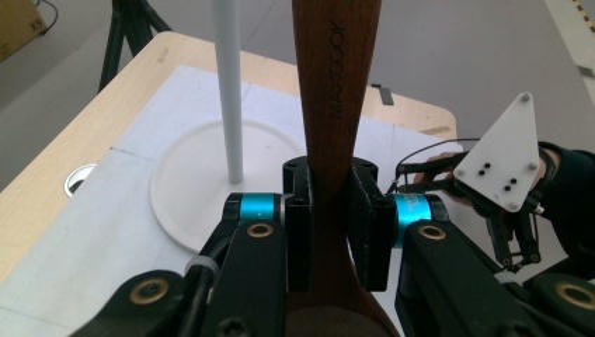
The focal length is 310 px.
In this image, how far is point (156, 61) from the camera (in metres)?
0.530

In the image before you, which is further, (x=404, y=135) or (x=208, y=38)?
(x=208, y=38)

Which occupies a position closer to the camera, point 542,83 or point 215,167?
point 215,167

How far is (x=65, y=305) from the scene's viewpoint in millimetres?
297

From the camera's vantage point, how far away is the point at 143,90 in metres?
0.487

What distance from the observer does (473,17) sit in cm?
203.8

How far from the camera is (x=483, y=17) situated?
6.753 ft

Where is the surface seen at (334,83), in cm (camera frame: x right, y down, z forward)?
(0.9, -2.0, 7.1)

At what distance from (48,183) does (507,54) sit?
2.273 m

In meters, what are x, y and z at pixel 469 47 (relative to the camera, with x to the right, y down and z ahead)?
(1.030, -0.729, 1.814)

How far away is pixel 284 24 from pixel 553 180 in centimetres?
159.6

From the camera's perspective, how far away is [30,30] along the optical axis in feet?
4.328

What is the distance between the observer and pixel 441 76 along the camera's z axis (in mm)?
1602

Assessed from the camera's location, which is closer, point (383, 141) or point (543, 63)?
point (383, 141)

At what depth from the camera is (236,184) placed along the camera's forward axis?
385mm

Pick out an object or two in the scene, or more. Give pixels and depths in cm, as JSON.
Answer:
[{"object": "wooden utensil", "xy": [337, 84], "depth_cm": 7.1}]

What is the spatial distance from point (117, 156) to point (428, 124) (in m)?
0.487

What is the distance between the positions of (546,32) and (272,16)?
74.34 inches
